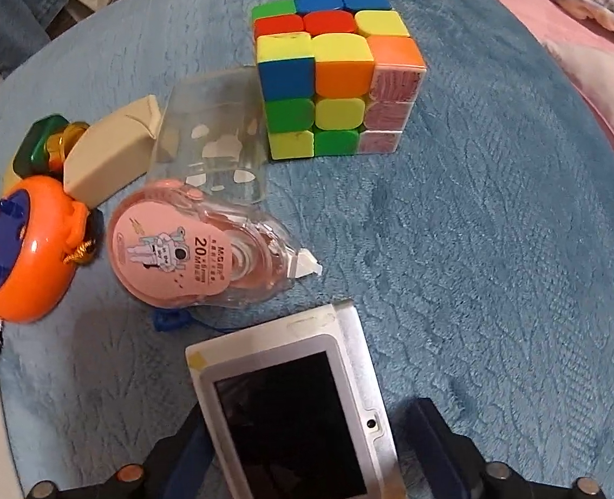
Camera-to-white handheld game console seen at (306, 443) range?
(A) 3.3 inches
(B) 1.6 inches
(A) 3.3 inches

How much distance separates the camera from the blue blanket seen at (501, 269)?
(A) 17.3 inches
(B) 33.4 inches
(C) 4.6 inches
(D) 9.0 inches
(C) 4.6 inches

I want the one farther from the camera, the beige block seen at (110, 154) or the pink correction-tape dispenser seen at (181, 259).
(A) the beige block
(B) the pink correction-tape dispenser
(A) the beige block

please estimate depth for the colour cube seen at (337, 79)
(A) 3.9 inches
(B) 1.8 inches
(A) 3.9 inches

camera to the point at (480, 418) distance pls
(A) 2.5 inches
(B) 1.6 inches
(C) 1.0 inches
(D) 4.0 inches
(D) 4.0 inches

